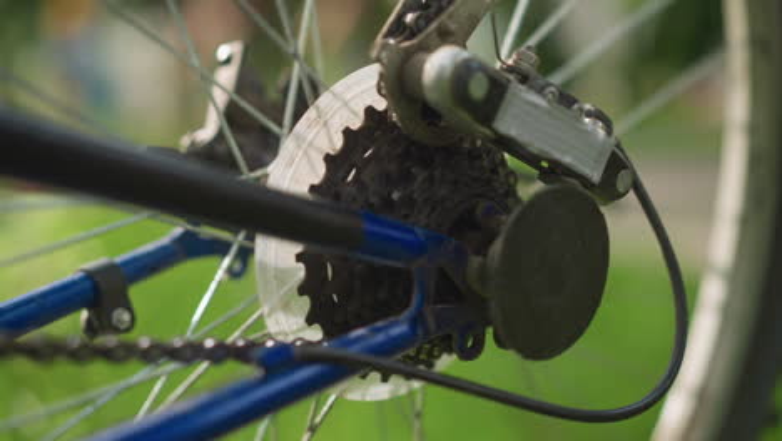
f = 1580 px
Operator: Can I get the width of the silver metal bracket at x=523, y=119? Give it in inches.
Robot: 1.4
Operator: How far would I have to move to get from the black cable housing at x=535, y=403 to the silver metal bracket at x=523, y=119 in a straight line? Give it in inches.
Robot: 4.9
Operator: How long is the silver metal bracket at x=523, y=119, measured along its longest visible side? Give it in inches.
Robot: 4.1
